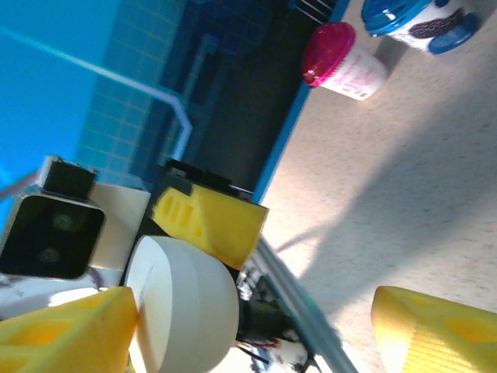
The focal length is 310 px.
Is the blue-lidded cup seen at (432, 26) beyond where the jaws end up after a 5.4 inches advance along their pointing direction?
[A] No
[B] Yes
B
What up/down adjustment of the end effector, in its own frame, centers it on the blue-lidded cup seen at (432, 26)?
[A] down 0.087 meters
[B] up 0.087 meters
B
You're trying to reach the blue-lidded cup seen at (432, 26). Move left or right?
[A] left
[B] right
B
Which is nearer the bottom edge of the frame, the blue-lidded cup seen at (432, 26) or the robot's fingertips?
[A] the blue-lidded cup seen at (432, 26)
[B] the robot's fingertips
B
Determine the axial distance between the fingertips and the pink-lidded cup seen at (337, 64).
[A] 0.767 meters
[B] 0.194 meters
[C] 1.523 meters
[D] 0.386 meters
D
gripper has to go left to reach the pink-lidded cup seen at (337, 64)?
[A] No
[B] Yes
A
